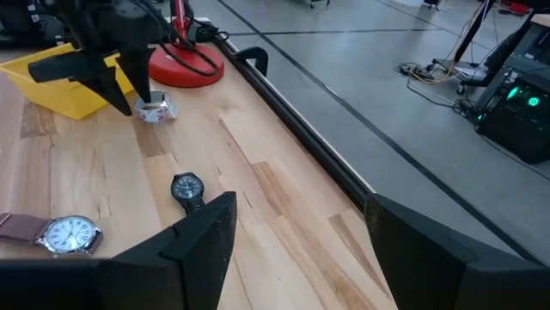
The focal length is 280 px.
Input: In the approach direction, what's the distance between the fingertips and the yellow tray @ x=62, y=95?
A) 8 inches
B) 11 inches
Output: B)
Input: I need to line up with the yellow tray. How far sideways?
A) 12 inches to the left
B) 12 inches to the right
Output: A)
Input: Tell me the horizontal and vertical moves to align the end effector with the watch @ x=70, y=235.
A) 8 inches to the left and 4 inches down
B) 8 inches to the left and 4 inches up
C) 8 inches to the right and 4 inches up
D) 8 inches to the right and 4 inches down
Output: A)
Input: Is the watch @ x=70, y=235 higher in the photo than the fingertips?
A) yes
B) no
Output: B)
